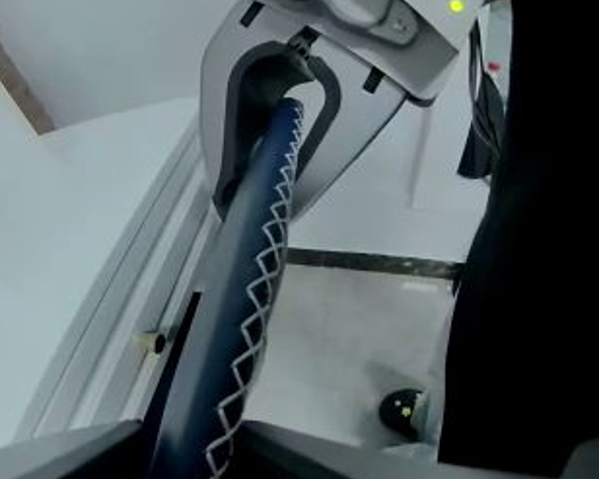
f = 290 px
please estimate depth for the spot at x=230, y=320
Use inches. 4.2 in
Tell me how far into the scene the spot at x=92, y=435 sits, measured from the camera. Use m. 0.062 m
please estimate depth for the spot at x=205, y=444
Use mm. 79 mm
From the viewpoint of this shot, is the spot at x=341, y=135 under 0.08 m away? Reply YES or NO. NO
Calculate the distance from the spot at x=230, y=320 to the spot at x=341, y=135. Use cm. 10.3 cm
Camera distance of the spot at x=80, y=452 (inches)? 2.0 in
